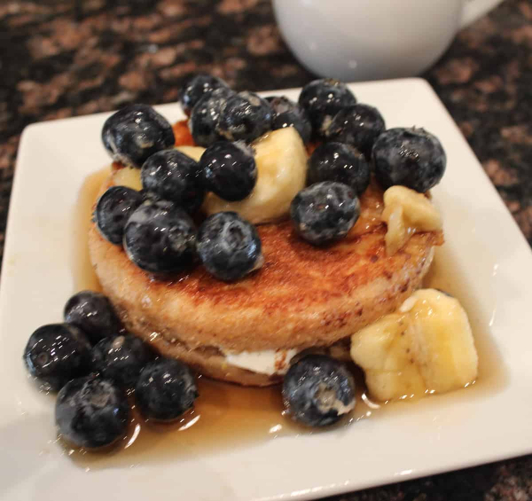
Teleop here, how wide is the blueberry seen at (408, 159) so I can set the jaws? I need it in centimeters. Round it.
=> 2 cm
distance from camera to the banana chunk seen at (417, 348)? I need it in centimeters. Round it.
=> 19 cm
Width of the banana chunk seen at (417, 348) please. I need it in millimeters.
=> 26 mm
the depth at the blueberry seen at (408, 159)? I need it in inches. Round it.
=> 8 in
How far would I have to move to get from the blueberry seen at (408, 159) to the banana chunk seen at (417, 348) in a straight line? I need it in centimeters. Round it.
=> 4 cm
